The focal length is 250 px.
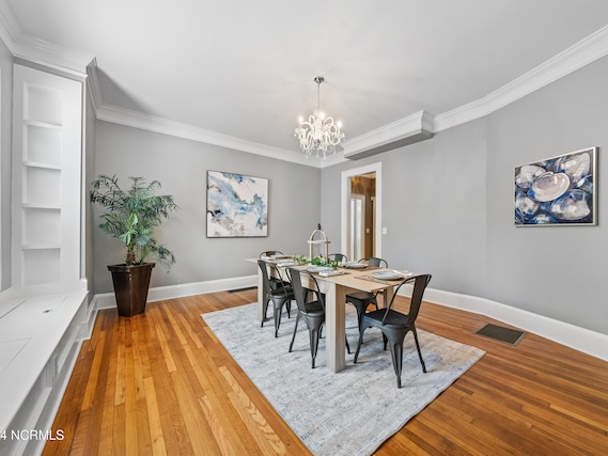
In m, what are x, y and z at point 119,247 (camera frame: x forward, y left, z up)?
(3.73, 2.67, -0.28)

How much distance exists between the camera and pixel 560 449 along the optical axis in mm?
1341

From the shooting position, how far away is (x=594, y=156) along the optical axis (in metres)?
2.26

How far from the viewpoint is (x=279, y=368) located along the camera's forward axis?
2.15 m

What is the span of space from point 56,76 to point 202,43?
4.93ft

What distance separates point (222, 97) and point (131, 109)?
1.46 metres

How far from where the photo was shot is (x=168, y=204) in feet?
12.9

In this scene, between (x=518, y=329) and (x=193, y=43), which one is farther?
(x=518, y=329)

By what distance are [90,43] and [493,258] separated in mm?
4978

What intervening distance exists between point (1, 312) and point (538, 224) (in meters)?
4.99

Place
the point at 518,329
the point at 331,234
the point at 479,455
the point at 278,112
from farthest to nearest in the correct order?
the point at 331,234
the point at 278,112
the point at 518,329
the point at 479,455

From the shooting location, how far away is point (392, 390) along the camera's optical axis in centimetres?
184

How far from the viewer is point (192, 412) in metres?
1.65

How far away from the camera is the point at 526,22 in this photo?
2038 millimetres

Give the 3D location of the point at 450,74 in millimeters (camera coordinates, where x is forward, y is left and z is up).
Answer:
(2735, -1606, 1685)

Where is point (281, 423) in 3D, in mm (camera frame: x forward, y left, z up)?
(1569, 137, -1209)

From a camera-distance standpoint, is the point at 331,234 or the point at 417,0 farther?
the point at 331,234

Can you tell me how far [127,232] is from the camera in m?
3.25

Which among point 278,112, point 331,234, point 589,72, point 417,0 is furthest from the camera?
point 331,234

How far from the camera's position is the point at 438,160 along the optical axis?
3.85 m

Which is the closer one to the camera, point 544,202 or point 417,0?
point 417,0

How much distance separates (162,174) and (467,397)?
460cm

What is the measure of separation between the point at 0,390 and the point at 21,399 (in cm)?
17
